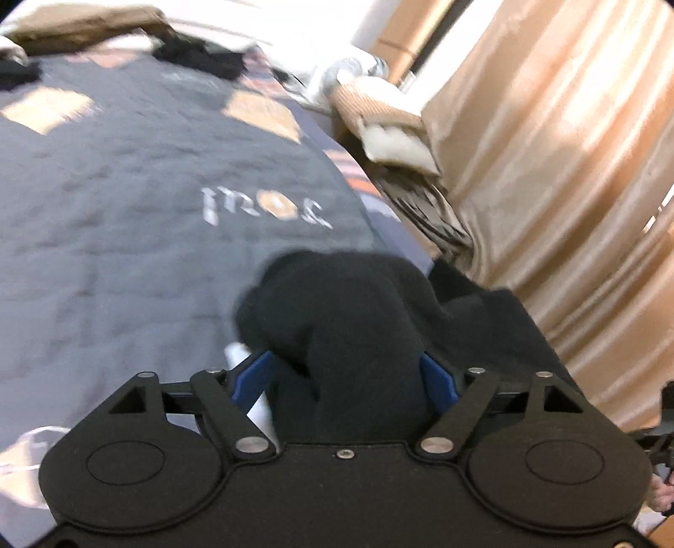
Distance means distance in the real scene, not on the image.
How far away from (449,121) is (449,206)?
13.82 inches

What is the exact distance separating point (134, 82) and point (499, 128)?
121.8 centimetres

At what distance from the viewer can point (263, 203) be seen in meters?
0.408

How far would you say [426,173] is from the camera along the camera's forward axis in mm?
1202

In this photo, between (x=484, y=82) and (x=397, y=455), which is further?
(x=484, y=82)

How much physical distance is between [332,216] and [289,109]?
1.634ft

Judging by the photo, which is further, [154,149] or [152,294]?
[154,149]

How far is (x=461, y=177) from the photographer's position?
3.866ft

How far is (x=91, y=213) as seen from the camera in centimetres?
25.0

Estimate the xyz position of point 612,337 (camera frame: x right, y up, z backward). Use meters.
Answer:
(0.820, -0.184, -0.690)

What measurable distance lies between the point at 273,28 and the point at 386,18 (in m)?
0.693

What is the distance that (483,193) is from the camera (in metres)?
1.127

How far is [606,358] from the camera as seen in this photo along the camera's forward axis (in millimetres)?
705

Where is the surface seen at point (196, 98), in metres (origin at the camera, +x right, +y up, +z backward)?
(-0.350, 0.421, -0.595)

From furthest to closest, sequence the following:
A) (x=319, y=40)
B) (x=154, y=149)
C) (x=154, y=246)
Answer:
(x=319, y=40), (x=154, y=149), (x=154, y=246)

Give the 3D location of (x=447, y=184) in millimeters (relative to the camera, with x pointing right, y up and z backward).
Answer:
(427, 389, -1224)

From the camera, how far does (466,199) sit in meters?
1.194

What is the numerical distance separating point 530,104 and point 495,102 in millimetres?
149

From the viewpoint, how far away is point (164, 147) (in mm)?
393

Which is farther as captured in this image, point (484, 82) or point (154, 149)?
point (484, 82)

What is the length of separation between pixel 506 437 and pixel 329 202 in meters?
0.469

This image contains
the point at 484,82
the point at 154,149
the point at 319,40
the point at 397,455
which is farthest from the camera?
the point at 319,40

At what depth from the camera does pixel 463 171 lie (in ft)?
3.830
